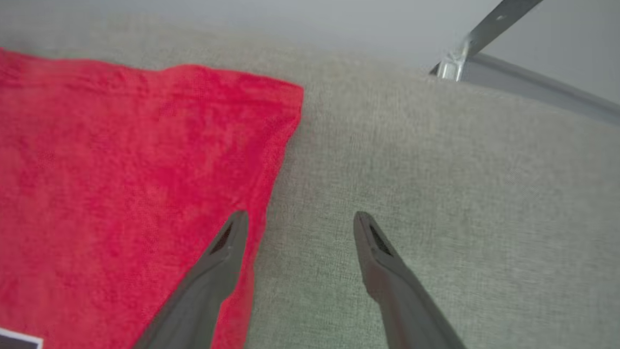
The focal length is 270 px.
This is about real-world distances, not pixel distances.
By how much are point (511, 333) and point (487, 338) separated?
17 mm

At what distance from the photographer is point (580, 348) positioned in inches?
6.78

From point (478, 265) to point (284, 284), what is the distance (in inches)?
4.70

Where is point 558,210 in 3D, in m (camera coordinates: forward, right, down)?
(0.186, 0.171, 0.025)

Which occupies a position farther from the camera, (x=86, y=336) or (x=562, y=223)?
(x=562, y=223)

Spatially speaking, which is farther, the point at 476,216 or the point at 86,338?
the point at 476,216

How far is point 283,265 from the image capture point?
14.8 cm

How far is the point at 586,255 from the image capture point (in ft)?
0.60

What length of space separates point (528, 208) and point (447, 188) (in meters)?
0.06

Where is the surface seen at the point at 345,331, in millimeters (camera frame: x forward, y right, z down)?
(146, 19, 85)

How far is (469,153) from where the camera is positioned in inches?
7.13

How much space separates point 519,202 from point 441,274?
0.08m

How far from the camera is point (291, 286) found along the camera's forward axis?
0.15 m

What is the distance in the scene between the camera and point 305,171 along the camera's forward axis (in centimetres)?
16.0

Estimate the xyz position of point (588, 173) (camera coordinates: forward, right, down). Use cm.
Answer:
(19.7, 20.5, 0.0)

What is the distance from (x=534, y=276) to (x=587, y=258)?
0.163ft

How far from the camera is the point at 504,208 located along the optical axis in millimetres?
178

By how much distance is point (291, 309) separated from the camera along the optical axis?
14.4cm

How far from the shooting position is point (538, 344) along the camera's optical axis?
0.17 m

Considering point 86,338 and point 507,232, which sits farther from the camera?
point 507,232

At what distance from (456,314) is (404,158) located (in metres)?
0.10
